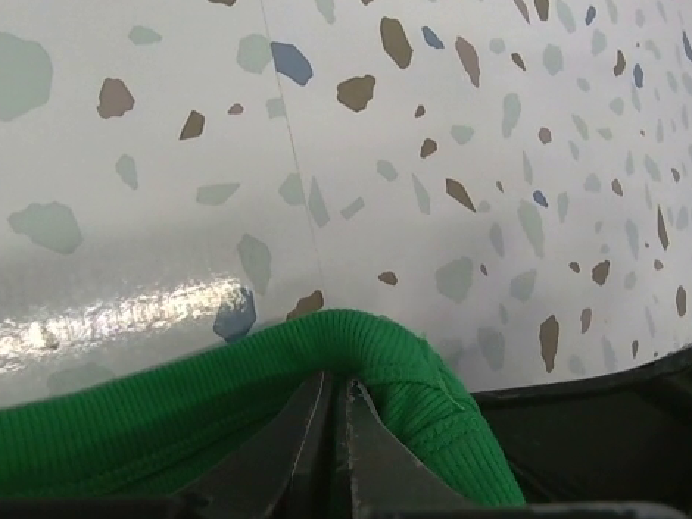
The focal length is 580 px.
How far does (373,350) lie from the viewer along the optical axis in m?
0.142

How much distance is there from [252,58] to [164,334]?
0.086 m

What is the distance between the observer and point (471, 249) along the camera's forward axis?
223 millimetres

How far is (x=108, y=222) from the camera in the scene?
0.466ft

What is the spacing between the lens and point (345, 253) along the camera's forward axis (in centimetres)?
18.5

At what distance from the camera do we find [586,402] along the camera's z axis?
135mm

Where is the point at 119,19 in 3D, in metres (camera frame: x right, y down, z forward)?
(-0.058, -0.061, 0.152)

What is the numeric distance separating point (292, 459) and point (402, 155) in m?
0.140

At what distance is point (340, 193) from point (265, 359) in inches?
2.49

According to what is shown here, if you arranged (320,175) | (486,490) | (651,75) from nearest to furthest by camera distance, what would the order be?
1. (486,490)
2. (320,175)
3. (651,75)

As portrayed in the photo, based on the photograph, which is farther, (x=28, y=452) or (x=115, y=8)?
(x=115, y=8)

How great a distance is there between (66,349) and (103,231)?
0.029 meters

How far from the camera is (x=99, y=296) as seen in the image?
0.453 ft

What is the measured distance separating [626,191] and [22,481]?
11.87 inches

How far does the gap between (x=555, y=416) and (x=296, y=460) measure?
0.078 metres

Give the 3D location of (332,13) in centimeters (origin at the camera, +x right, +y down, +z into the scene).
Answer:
(-0.4, -8.2, 19.6)

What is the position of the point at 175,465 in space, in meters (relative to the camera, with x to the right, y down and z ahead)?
(-0.041, 0.050, 0.137)

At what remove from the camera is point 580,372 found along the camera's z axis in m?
0.257

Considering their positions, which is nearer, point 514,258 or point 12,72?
point 12,72

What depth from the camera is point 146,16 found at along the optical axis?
0.512 ft

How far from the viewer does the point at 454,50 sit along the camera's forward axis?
0.764ft

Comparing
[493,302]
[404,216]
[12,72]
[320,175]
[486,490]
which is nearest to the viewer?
[486,490]

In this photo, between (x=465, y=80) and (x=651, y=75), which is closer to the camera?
(x=465, y=80)
